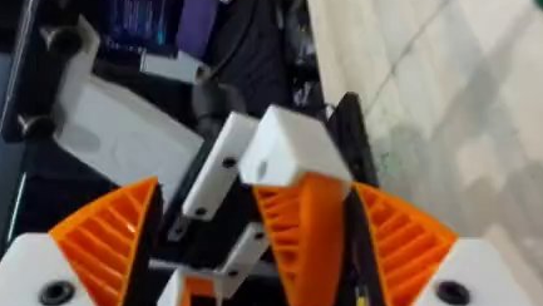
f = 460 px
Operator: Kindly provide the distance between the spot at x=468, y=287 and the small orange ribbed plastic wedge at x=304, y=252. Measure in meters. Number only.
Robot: 0.061
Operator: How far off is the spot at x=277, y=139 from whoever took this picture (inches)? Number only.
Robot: 8.5
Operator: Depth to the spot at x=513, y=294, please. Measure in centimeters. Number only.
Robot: 15.8
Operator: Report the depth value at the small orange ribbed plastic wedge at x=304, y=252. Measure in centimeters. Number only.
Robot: 18.7
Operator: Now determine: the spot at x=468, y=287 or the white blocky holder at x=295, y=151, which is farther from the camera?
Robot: white blocky holder at x=295, y=151
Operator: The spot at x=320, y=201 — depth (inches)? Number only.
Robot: 7.5
